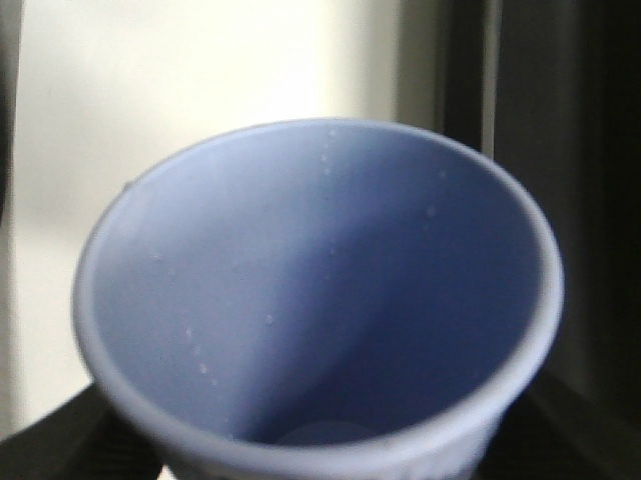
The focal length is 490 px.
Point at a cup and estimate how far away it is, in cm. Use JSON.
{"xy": [321, 299], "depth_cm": 15.3}
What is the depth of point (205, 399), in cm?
13.4
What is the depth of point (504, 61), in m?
0.305
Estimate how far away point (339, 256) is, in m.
0.147
